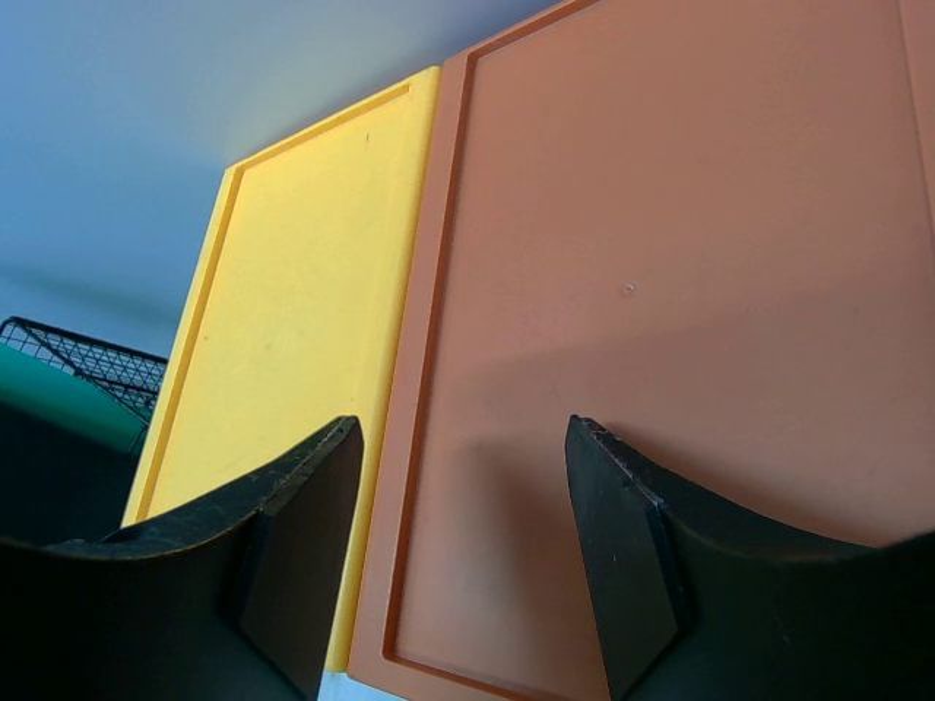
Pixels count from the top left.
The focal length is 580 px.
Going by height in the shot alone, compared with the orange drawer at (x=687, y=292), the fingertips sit lower.
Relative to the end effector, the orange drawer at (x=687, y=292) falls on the right.
